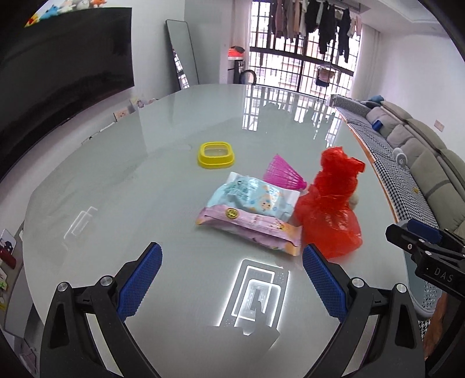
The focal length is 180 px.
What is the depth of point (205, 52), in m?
1.73
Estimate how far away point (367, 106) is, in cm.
200.6
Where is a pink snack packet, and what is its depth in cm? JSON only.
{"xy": [272, 233], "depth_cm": 19.6}
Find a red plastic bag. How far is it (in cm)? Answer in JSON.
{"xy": [330, 223], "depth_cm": 18.1}
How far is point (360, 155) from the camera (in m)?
0.43
